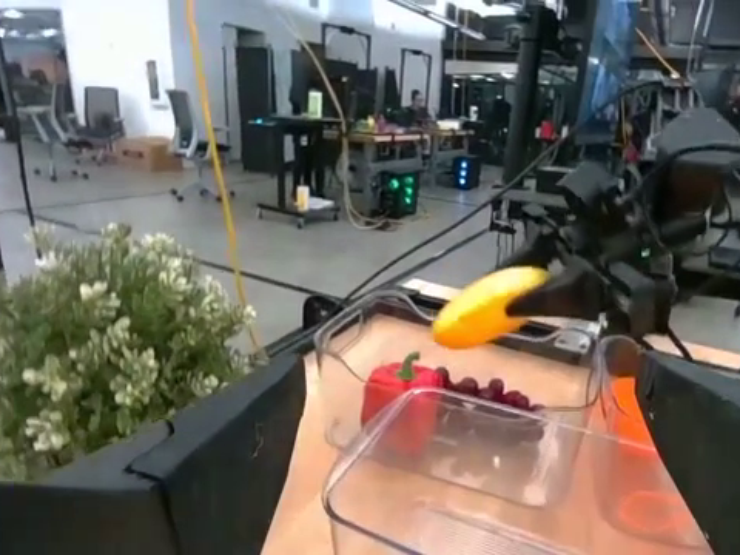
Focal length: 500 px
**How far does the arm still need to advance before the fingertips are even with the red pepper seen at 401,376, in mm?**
About 305 mm.

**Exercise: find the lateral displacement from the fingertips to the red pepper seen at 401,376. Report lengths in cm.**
Left 3.3 cm.

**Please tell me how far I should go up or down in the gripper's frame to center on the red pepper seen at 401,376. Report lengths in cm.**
Down 18.2 cm.

